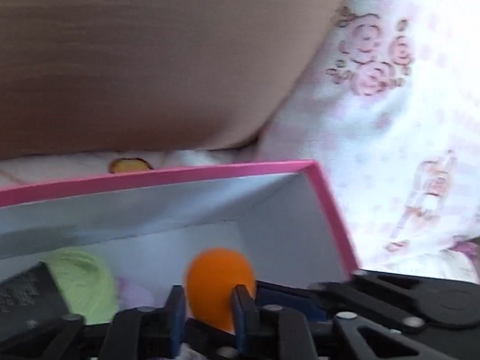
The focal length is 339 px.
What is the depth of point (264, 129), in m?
0.279
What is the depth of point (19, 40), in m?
0.132
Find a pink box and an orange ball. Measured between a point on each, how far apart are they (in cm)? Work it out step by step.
Pink box: at (93, 187), depth ≈ 14.4 cm
Orange ball: at (219, 286), depth ≈ 15.4 cm
Offset across the image ≈ 7.2 cm
Depth offset = 15.4 − 14.4 = 1.0 cm
Straight-line distance = √(offset across the image² + depth offset²) = √(7.2² + 1.0²) = 7.3 cm
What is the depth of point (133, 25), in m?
0.152
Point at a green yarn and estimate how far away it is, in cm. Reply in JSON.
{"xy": [21, 297], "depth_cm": 14.4}
